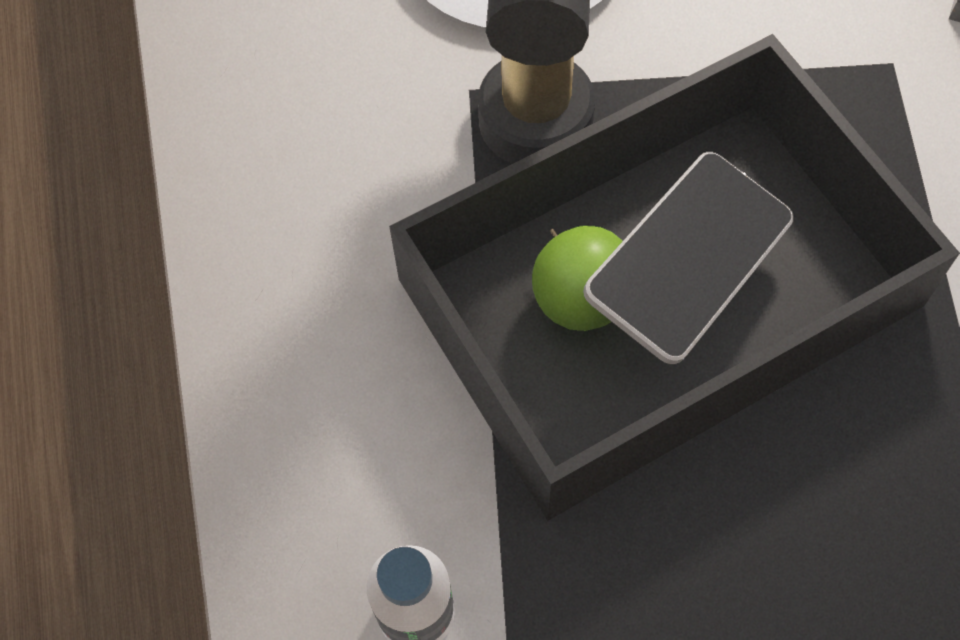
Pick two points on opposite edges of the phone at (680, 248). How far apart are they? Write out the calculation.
Actual span ~ 7.5 cm
Endpoints: (643, 219), (735, 292)
Apparent span = sqrt((735 - 643)**2 + (292 - 219)**2) = 117 px
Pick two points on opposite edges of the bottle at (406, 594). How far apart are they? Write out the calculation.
Actual span ~ 4.6 cm
Endpoints: (368, 599), (450, 589)
Apparent span = sqrt((450 - 368)**2 + (599 - 589)**2) = 83 px
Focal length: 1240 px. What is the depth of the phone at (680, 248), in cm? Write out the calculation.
Distance from the camera = focal length * actual span / apparent span = 1240 * 7.5 / 117 = 79.5 cm
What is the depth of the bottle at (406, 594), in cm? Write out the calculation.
Distance from the camera = focal length * actual span / apparent span = 1240 * 4.6 / 83 = 68.7 cm
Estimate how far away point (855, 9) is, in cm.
95.9
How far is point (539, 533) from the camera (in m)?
0.79
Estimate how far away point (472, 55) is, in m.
0.95
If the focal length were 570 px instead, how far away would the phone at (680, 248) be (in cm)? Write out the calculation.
Distance from the camera = focal length * actual span / apparent span = 570 * 7.5 / 117 = 36.5 cm
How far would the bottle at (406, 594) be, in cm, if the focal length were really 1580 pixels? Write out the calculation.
Distance from the camera = focal length * actual span / apparent span = 1580 * 4.6 / 83 = 87.6 cm
